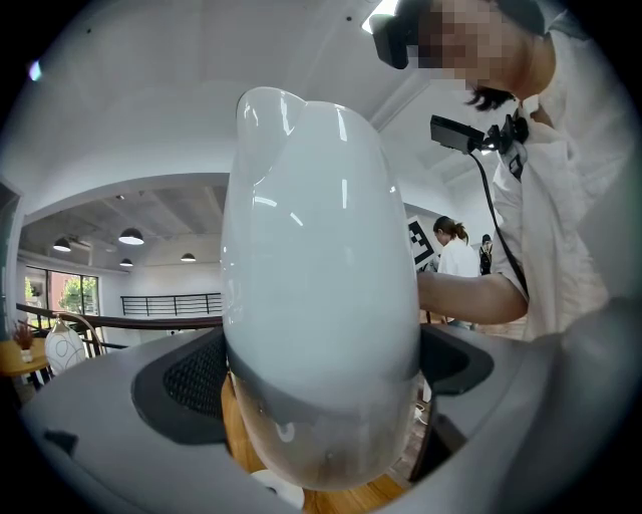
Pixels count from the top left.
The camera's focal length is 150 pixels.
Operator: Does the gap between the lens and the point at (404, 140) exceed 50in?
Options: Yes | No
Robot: Yes
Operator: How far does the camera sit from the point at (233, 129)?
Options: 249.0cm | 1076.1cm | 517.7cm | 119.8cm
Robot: 119.8cm
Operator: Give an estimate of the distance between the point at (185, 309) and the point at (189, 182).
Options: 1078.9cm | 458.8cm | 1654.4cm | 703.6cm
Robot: 703.6cm
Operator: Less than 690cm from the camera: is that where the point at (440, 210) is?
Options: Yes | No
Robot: Yes
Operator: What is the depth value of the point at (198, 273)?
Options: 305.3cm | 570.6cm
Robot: 570.6cm
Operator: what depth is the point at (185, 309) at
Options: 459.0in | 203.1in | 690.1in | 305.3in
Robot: 203.1in
